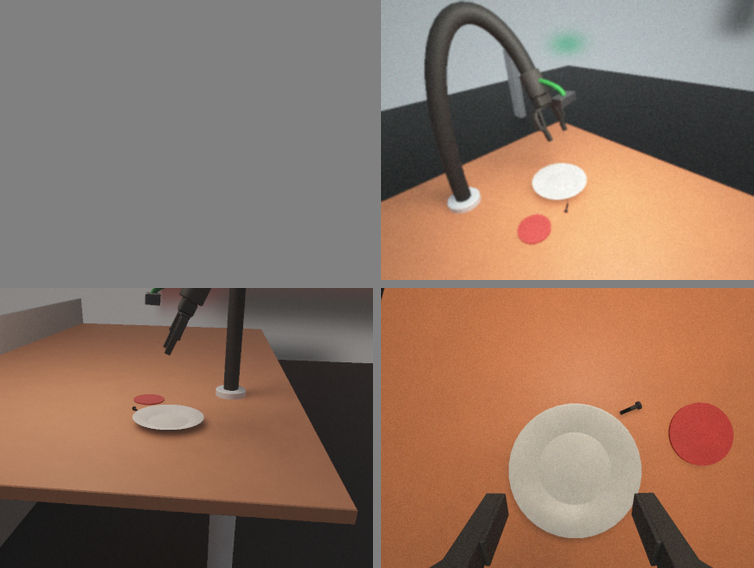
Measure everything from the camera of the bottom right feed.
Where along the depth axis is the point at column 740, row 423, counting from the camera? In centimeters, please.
27.5 centimetres

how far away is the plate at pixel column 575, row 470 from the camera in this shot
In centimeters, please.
27.0 centimetres

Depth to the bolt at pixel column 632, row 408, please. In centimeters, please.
27.0 centimetres

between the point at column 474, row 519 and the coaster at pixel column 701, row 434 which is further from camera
the coaster at pixel column 701, row 434

